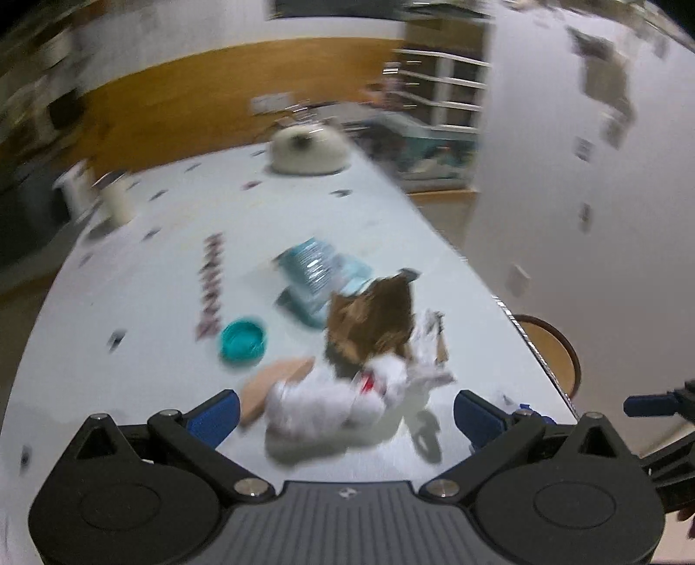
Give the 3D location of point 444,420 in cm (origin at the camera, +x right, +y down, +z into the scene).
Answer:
(8.9, 9.6, 28.0)

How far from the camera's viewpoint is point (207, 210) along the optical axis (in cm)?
55.5

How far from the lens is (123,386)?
294mm

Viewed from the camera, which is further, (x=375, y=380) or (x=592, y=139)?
(x=592, y=139)

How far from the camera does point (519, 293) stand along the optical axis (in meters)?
1.070

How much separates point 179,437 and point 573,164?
1020 mm

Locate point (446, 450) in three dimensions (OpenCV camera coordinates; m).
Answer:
(0.086, 0.118, 0.260)

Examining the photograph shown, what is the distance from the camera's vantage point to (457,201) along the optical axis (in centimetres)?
118.6

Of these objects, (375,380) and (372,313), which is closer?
(375,380)

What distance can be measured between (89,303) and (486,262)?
4.269 feet

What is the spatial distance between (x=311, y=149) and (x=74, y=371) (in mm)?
583

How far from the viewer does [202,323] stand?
0.360m

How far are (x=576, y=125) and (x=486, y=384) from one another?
0.830 metres

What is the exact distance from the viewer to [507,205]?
1016 millimetres

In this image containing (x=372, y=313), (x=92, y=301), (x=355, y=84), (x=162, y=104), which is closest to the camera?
(x=372, y=313)

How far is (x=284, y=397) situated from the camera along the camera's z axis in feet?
0.774

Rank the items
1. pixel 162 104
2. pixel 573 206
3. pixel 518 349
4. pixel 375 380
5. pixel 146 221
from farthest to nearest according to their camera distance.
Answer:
1. pixel 162 104
2. pixel 573 206
3. pixel 146 221
4. pixel 518 349
5. pixel 375 380

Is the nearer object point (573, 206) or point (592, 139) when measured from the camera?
point (592, 139)

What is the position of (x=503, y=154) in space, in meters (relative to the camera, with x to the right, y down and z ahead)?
(0.550, -0.575, 0.949)

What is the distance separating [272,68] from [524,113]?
41.70 inches

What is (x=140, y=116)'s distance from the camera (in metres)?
1.031

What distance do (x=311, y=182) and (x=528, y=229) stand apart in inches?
29.77

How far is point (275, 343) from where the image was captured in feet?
1.124
